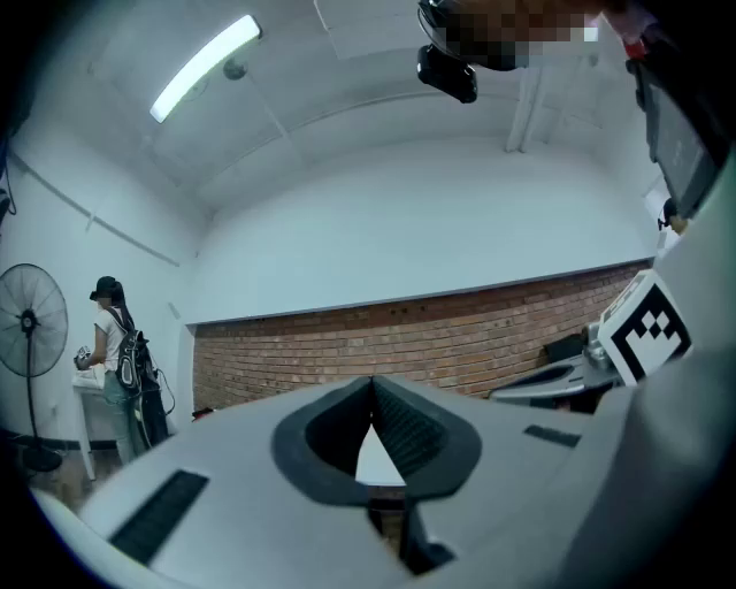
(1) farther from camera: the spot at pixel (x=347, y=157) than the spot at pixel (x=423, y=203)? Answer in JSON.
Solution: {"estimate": true}
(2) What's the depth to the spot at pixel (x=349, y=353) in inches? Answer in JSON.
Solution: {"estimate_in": 42.2}
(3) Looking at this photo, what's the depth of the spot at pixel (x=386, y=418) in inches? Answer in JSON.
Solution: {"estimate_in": 3.5}
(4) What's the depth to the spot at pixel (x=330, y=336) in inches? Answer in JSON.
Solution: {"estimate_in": 44.8}
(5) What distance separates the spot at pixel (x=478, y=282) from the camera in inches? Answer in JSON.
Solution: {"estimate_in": 35.4}
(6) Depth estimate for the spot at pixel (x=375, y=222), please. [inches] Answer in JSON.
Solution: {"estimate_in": 45.9}
